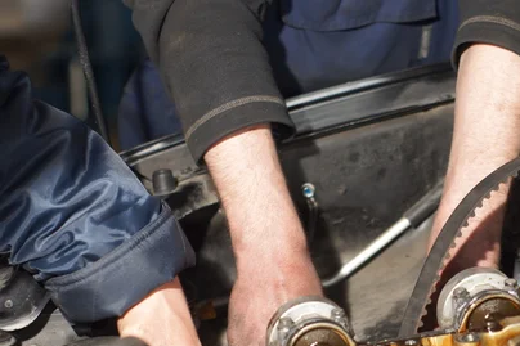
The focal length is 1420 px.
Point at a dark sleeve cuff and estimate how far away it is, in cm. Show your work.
Position in the image: (124, 273)
Edges: (62, 310), (184, 237)
Span in the image = √((184 − 62)² + (310 − 237)²) = 142 px
Real span ≈ 13.6 cm
Depth = focal length × real span ÷ span in the image = 1420 × 13.6 ÷ 142 = 136.0 cm
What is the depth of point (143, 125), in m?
1.985
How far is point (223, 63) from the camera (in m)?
1.537
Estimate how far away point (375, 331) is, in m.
1.585
